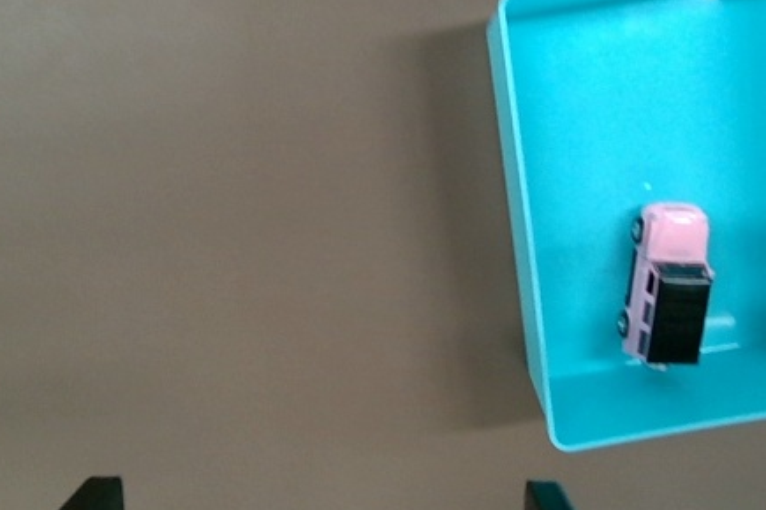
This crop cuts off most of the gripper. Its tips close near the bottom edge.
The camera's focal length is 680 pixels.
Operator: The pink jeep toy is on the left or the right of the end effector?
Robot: right
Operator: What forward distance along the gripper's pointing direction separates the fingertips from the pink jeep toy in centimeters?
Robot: 35.8
